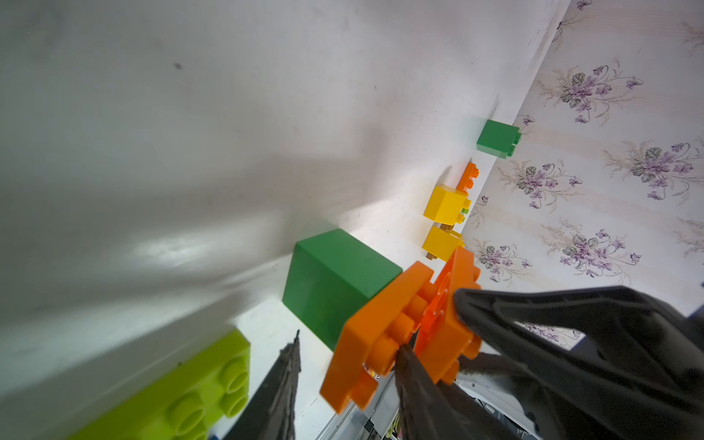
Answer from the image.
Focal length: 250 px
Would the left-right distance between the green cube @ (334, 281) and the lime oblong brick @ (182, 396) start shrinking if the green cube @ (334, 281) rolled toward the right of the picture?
no
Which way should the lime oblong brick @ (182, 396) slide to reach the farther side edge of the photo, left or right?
right
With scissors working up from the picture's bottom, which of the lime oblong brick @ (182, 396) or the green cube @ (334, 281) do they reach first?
the lime oblong brick
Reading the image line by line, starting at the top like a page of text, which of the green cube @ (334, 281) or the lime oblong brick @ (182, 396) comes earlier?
the green cube
